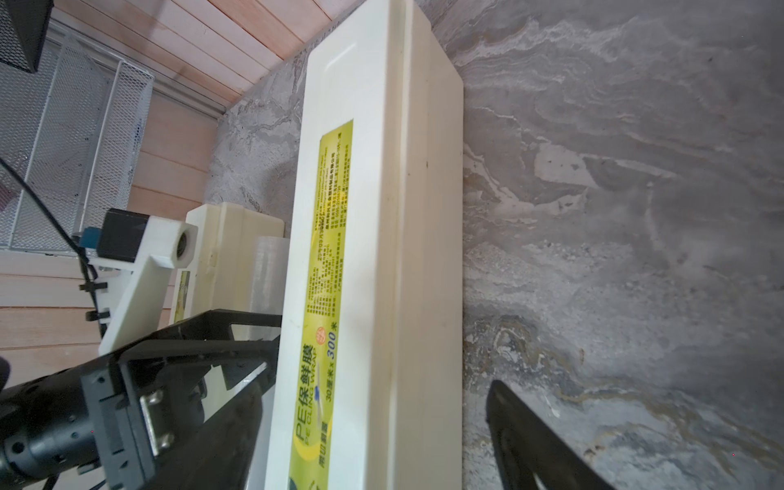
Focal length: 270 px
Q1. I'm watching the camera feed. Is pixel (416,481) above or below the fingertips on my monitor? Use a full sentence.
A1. In the shot, pixel (416,481) is below the fingertips.

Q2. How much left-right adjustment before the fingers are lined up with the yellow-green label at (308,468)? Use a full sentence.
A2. The side-to-side move that centers the gripper on the yellow-green label at (308,468) is 3.3 centimeters to the left.

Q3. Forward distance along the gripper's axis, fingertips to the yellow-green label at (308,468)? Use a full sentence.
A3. Only counting the approach direction, the yellow-green label at (308,468) is forward of the fingertip plane by 0.9 centimeters.

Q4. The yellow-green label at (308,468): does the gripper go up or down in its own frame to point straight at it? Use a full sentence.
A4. In the gripper frame, pointing straight at the yellow-green label at (308,468) requires the gripper to move down.

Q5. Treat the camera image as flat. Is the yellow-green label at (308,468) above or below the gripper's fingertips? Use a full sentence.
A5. In the camera image, the yellow-green label at (308,468) is below the gripper's fingertips.

